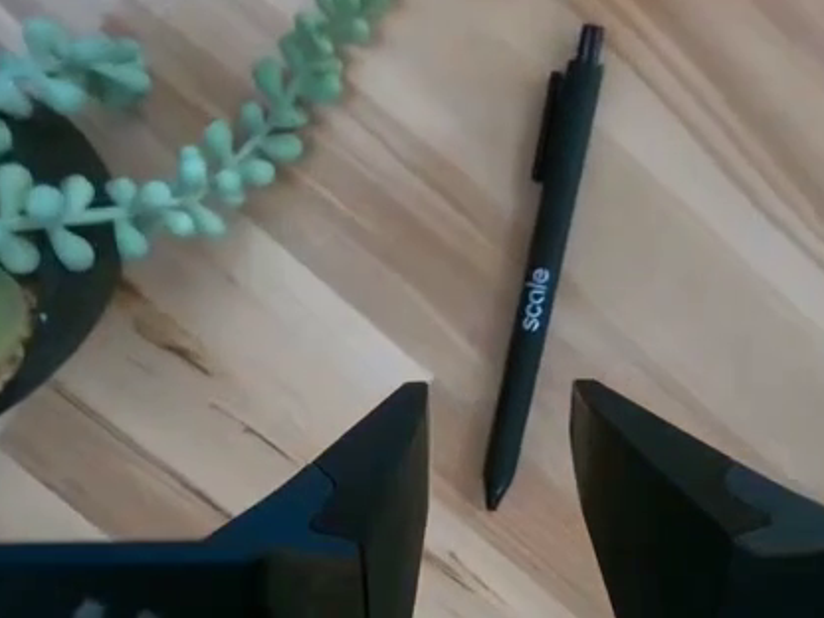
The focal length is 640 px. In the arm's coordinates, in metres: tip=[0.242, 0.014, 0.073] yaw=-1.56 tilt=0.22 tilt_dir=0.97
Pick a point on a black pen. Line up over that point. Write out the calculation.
Black pen: pixel (539, 256)
Going straight down, the gripper lands at: (534, 302)
Offset right in the picture ≈ 0.001 m
Offset up in the picture ≈ 0.012 m
Picture right, in the arm's axes = (cos(yaw), sin(yaw)) = (cos(-1.56), sin(-1.56)) = (0.011, -1.000)
Picture up, in the arm's axes = (-sin(yaw), cos(yaw)) = (1.000, 0.011)
Move = offset right · picture right + offset up · picture up = 0.001 · (0.011, -1.000) + 0.012 · (1.000, 0.011) = (0.012, -0.001) m
New position = tip + move = (0.242, 0.014) + (0.012, -0.001) = (0.254, 0.013) m
Distance to move = √(0.012² + (-0.001)²) = 0.012 m
Lined up to begin with (within 0.02 m)? 0.012 < 0.02, so yes
